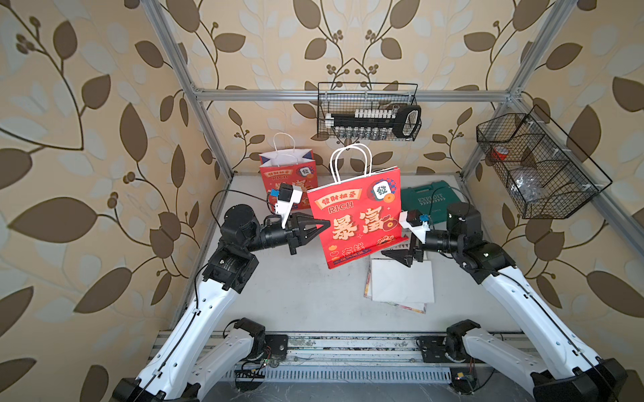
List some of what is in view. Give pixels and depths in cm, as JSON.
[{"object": "floral painted paper bag", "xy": [420, 307], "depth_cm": 83.0}, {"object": "aluminium base rail", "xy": [409, 357], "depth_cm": 74.6}, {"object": "black socket set holder", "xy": [405, 121], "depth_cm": 85.3}, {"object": "clear plastic bag", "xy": [527, 187], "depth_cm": 71.3}]
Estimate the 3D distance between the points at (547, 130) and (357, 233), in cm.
70.3
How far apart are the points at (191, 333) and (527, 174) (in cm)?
91.5
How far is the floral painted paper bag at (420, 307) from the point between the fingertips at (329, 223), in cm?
50.0
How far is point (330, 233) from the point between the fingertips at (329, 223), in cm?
2.9
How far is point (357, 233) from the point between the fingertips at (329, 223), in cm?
8.4
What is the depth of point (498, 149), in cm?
89.0
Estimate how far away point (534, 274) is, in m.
0.85
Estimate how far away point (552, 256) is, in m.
0.77
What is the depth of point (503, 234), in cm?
100.4
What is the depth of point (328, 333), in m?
0.79
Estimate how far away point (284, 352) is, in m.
0.74
